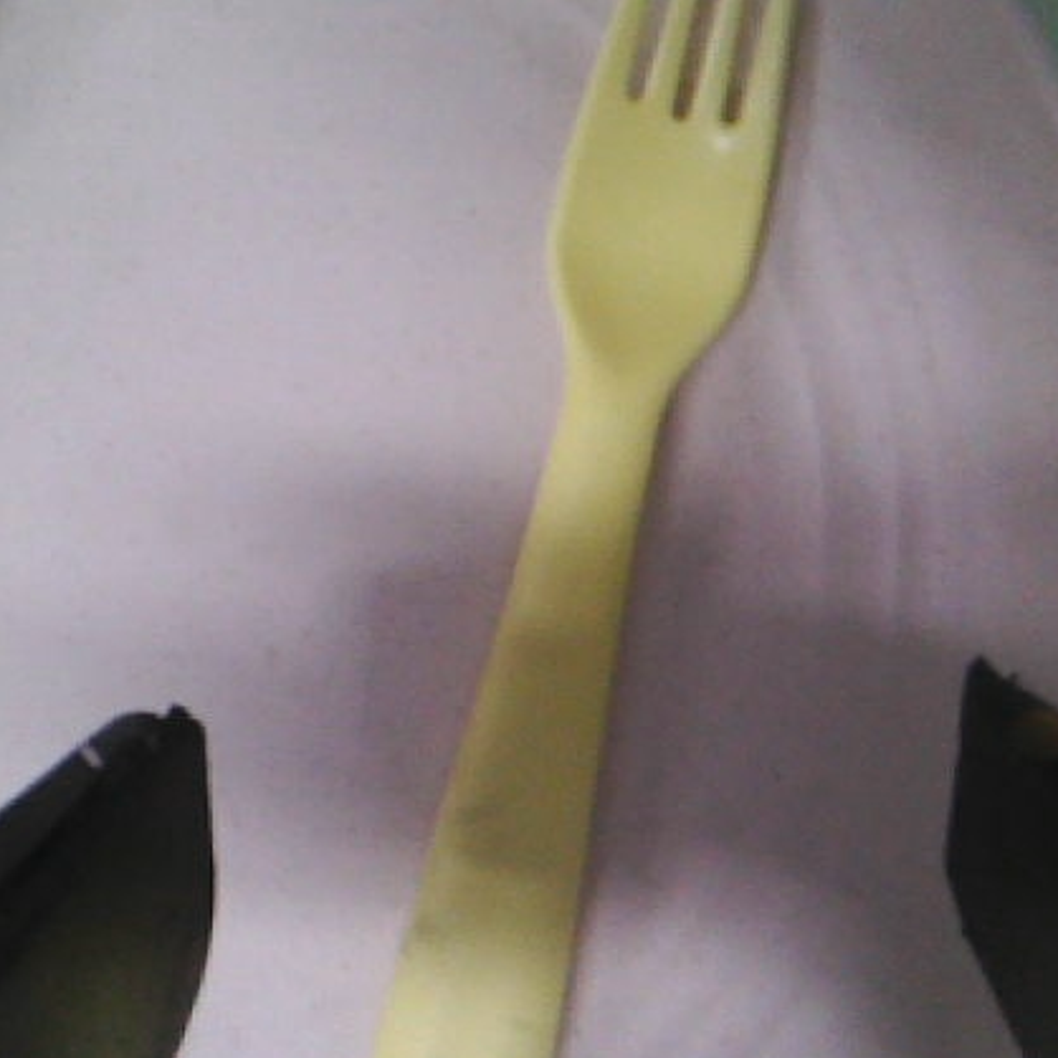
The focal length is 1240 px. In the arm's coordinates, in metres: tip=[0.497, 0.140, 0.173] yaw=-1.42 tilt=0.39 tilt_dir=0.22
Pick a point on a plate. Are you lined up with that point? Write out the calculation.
Plate: at (183, 413)
Where the gripper would land: (587, 719)
Offset right in the picture: about -0.052 m
Offset up in the picture: about 0.039 m
Picture right, in the arm's axes = (cos(yaw), sin(yaw)) = (cos(-1.42), sin(-1.42)) = (0.150, -0.989)
Picture up, in the arm's axes = (-sin(yaw), cos(yaw)) = (0.989, 0.150)
Move = offset right * picture right + offset up * picture up = -0.052 * (0.150, -0.989) + 0.039 * (0.989, 0.150) = (0.031, 0.057) m
New position = tip + move = (0.497, 0.140) + (0.031, 0.057) = (0.528, 0.197) m
Distance to move = sqrt(0.031^2 + 0.057^2) = 0.065 m
Lined up (within 0.02 m)? 0.065 >= 0.02, so no
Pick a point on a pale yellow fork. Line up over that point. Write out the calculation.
Pale yellow fork: at (672, 160)
Where the gripper would land: (587, 719)
Offset right in the picture: about 0.012 m
Offset up in the picture: about 0.069 m
Picture right, in the arm's axes = (cos(yaw), sin(yaw)) = (cos(-1.42), sin(-1.42)) = (0.150, -0.989)
Picture up, in the arm's axes = (-sin(yaw), cos(yaw)) = (0.989, 0.150)
Move = offset right * picture right + offset up * picture up = 0.012 * (0.150, -0.989) + 0.069 * (0.989, 0.150) = (0.070, -0.002) m
New position = tip + move = (0.497, 0.140) + (0.070, -0.002) = (0.567, 0.138) m
Distance to move = sqrt(0.070^2 + (-0.002)^2) = 0.070 m
Lined up before the move (within 0.02 m)? 0.070 >= 0.02, so no
